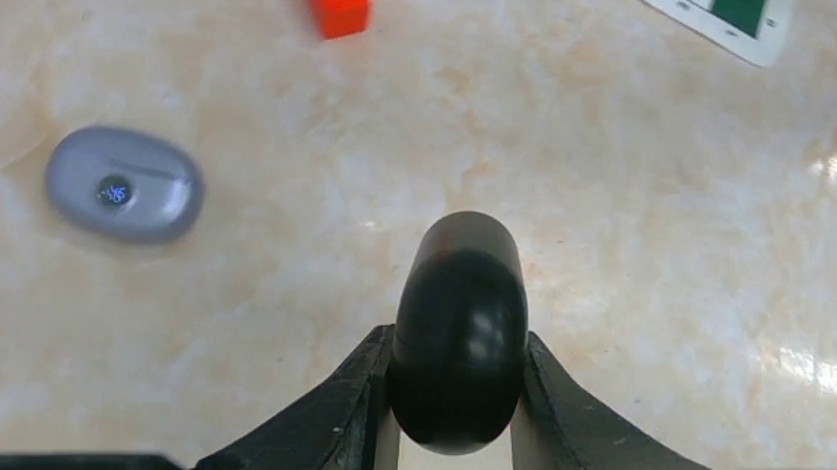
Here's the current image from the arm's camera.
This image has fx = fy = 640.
1. Is the glossy black egg-shaped pod more than 10mm in width?
yes
